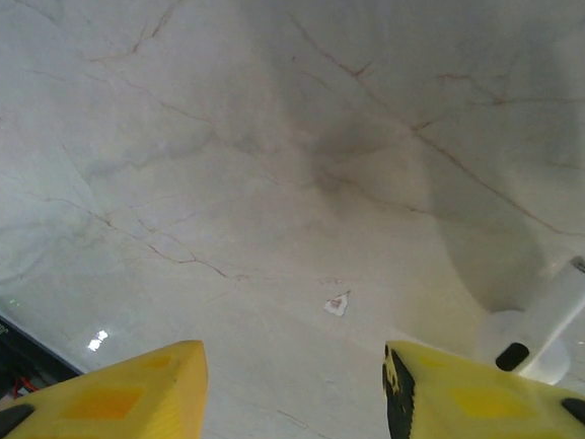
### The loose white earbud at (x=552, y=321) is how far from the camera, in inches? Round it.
3 in

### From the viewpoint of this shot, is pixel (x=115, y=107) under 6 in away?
Yes

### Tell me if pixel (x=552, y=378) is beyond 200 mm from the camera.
No

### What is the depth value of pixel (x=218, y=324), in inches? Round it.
6 in

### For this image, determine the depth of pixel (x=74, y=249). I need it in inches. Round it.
7 in

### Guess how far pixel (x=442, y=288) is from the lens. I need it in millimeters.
89 mm

